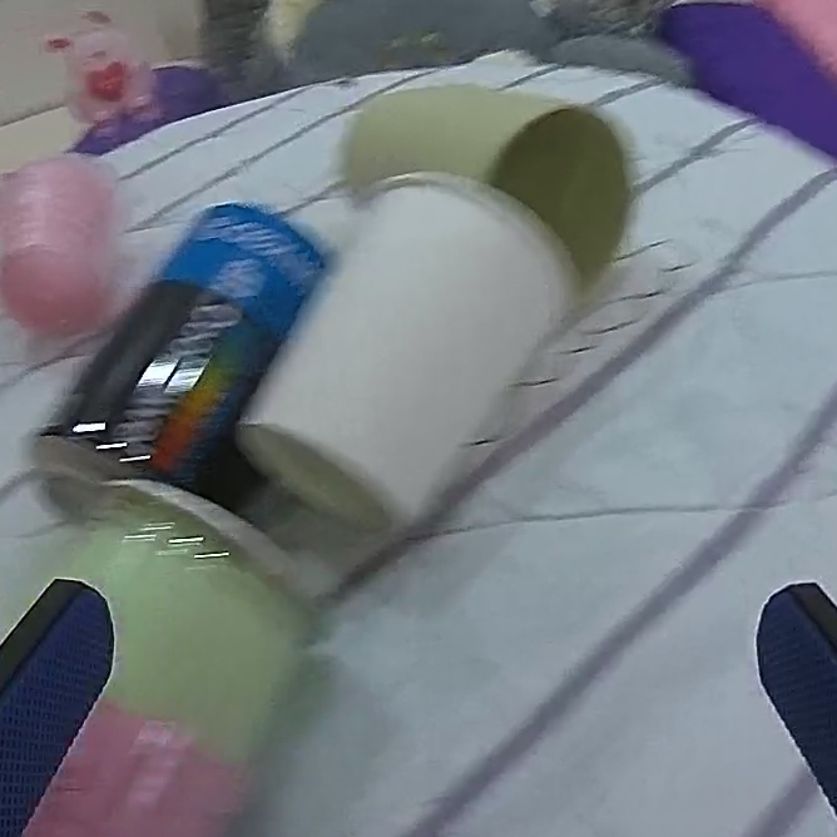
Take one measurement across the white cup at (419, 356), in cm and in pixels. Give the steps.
True span ≈ 6.0 cm
Opposite edges: (314, 297), (498, 401)
Span in the image = √((498 - 314)² + (401 - 297)²) = 211 px
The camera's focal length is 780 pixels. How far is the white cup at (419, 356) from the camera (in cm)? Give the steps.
Depth = focal length · true span / span in the image = 780 · 6.0 / 211 = 22.2 cm
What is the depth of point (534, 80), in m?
0.418
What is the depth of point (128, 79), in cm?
85.8
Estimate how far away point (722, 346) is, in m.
0.247
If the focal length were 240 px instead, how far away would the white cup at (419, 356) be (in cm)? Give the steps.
Depth = focal length · true span / span in the image = 240 · 6.0 / 211 = 6.8 cm
